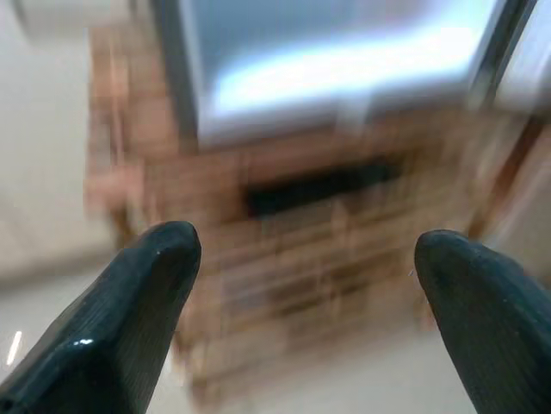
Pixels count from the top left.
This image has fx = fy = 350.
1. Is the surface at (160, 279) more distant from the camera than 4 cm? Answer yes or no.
Yes.
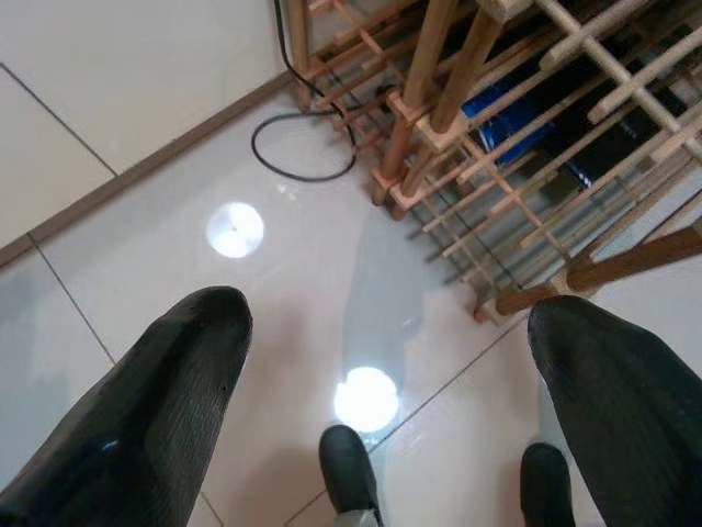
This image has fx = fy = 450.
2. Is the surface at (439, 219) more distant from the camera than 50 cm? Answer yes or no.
Yes.
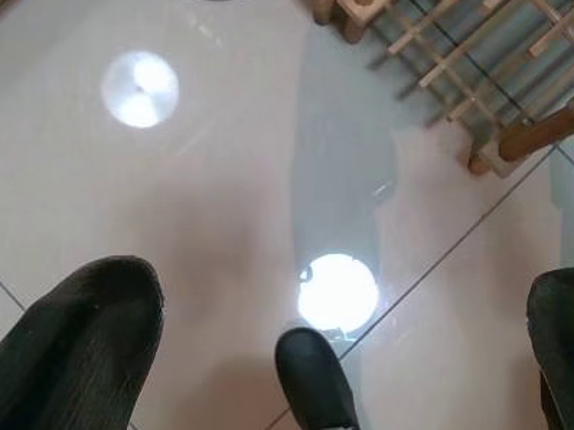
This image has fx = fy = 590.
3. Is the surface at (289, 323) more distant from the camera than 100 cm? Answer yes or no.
No.
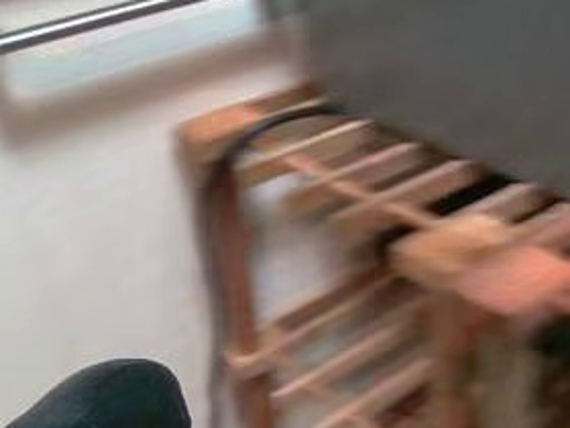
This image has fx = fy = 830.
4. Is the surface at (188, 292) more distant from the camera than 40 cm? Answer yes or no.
Yes.
